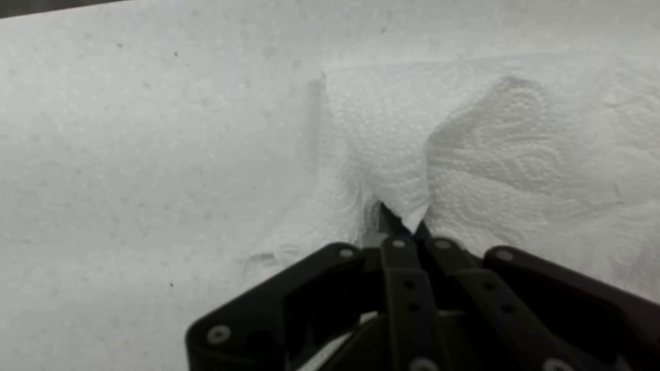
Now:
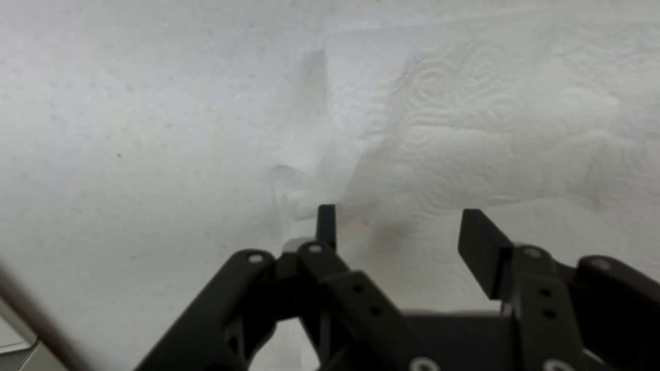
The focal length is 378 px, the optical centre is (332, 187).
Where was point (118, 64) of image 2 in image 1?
[202, 190]
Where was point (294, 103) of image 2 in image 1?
hidden
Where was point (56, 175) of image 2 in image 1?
[92, 297]
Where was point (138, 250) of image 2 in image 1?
out of view
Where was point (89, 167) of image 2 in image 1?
[133, 293]
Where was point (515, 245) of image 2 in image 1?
on the gripper
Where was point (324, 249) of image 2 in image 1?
on the gripper
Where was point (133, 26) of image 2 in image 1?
[231, 155]
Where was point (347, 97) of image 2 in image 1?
hidden
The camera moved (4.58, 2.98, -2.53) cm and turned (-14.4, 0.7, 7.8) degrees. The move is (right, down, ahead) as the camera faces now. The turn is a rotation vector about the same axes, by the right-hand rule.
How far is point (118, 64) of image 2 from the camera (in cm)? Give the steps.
In image 1: (202, 190)
Lens distortion: small
With the camera's turn undone = (202, 190) rotated by (14.4, -0.7, -7.8) degrees = (189, 112)
Disparity in x = 189 - 118 = 71 px
Pixels from centre = 189 - 332 = -143 px
Depth = (focal length · move right - pixels from centre · move ahead) / disparity = (378 · 4.58 - (-143) · (-2.53)) / 71 = (1731.24 - 361.79) / 71 = 1369.45 / 71 = 19.3 cm
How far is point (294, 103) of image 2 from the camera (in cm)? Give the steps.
In image 1: hidden, so can't triangulate
Estimated depth ≈ 20.4 cm
